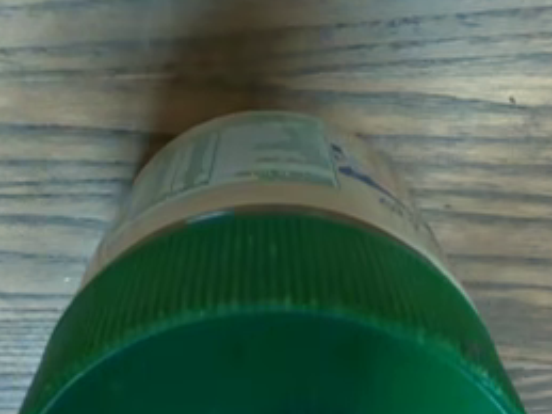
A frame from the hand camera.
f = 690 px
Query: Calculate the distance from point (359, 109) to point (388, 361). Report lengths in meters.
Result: 0.084 meters
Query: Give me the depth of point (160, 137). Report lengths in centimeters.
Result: I'd estimate 15.1 centimeters.
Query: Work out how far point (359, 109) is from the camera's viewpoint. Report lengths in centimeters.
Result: About 15.0 centimeters from the camera.
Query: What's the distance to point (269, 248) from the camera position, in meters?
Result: That's 0.086 meters.
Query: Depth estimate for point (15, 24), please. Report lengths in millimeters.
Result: 141 millimeters or so.
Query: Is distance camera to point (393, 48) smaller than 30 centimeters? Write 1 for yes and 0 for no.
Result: 1
